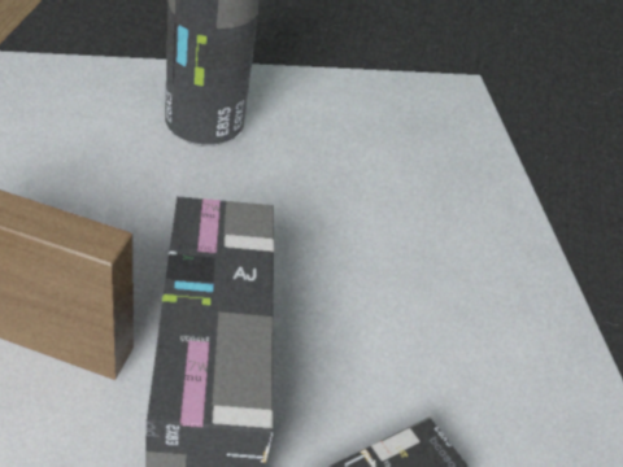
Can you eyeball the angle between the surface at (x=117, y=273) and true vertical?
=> ~0°.
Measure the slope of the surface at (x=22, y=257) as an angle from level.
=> ~90°.
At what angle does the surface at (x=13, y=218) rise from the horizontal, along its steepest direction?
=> ~0°.
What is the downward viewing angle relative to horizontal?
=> ~44°.
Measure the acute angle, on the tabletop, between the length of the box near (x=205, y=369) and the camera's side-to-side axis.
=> ~88°.
